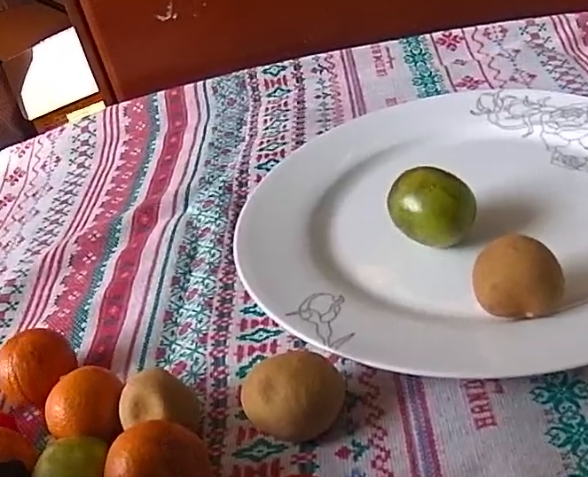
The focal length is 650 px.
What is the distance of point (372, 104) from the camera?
0.390 m

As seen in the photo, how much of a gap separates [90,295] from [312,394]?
0.152m

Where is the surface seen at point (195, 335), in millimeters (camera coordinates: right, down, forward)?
(-38, 37, 249)

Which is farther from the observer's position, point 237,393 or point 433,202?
point 433,202

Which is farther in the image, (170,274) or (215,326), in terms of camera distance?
(170,274)

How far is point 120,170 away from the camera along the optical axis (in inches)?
16.18

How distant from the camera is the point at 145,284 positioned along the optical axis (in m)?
0.290

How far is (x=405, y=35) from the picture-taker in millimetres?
448

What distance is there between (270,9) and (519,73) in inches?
6.85

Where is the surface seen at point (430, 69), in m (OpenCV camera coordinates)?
(0.087, -0.112, 0.417)

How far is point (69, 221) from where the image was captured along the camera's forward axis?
373mm

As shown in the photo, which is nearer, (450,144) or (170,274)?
(170,274)

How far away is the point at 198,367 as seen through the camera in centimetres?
23.4

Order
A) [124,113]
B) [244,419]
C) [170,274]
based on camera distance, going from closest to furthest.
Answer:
[244,419] → [170,274] → [124,113]

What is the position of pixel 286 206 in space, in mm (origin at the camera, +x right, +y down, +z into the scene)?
(-4, -14, 293)

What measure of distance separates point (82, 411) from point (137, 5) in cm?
33.7

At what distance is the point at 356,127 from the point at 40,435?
0.697 feet

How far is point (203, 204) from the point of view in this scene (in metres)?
0.332

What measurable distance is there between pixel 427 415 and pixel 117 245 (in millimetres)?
200

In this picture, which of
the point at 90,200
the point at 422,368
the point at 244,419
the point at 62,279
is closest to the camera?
the point at 422,368

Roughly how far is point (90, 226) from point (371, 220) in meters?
0.163

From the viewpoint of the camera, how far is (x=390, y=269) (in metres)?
0.248

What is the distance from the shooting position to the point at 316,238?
0.274m
